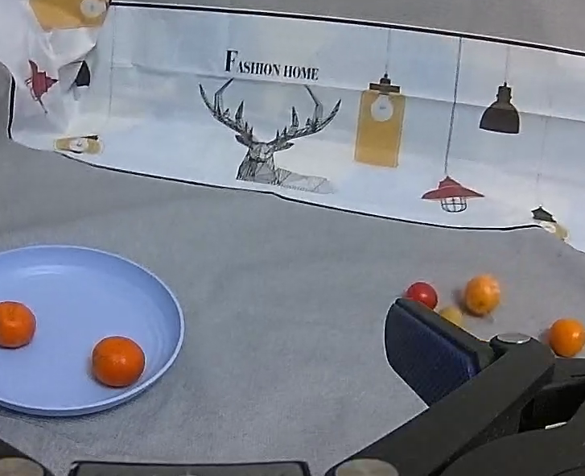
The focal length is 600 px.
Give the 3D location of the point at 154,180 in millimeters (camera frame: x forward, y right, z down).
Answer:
(693, -161, -67)

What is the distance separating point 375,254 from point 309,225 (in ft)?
0.272

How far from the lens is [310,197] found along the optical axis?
2.363ft

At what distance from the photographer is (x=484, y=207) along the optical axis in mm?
726

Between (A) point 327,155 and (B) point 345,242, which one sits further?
(A) point 327,155

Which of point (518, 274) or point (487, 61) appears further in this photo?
point (487, 61)

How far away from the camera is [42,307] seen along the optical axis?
46.7 cm

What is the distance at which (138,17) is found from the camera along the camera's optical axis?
76.8cm

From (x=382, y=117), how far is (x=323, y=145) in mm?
89

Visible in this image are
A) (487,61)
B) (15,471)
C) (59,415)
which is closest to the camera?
(15,471)

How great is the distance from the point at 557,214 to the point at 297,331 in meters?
0.436

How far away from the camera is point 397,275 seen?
1.980ft

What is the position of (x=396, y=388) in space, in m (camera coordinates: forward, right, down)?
(0.467, 0.085, 0.120)

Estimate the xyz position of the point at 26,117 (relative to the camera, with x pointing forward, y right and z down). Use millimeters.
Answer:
(697, -334, -148)

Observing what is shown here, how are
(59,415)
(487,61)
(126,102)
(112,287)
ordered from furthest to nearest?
(126,102) → (487,61) → (112,287) → (59,415)

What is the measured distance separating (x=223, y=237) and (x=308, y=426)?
25.5 centimetres

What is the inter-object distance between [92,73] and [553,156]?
659 mm

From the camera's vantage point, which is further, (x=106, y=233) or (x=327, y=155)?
(x=327, y=155)

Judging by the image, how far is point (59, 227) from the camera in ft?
1.876

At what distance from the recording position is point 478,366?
0.325 feet

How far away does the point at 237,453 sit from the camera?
0.386 m

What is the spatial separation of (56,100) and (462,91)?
549 mm

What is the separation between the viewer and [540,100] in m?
0.752
